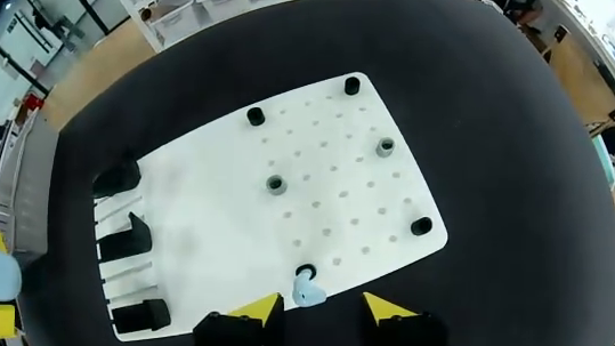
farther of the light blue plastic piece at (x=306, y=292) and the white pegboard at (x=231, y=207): white pegboard
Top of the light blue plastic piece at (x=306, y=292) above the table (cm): 3.9
